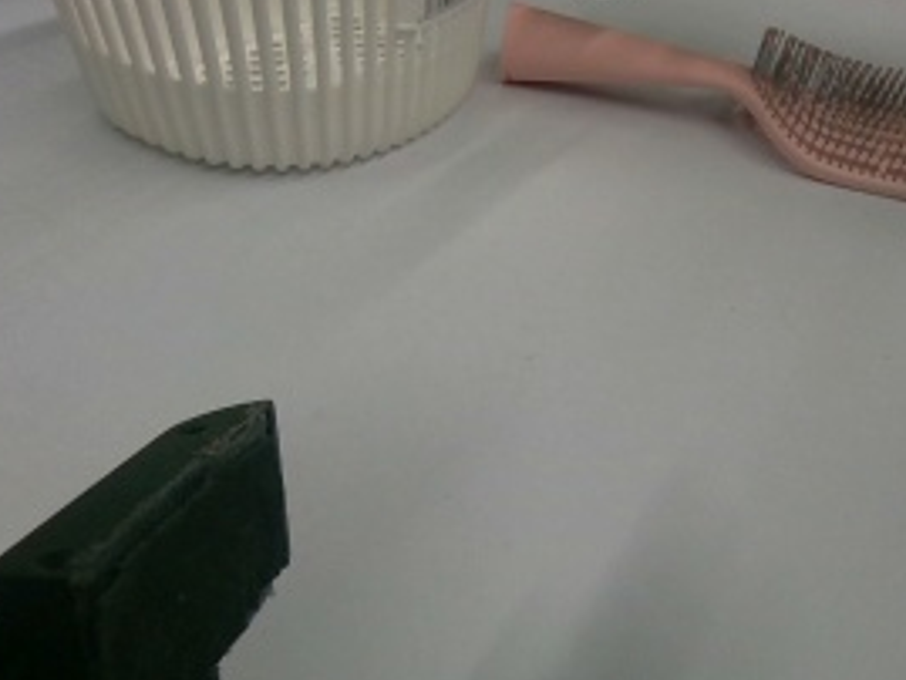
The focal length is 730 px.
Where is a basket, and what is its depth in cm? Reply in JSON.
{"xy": [261, 72], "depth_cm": 21.4}
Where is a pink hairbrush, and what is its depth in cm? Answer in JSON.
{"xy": [894, 132], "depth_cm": 32.7}
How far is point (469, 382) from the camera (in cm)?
20.1
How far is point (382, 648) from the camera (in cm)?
15.0
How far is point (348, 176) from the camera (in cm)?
25.3
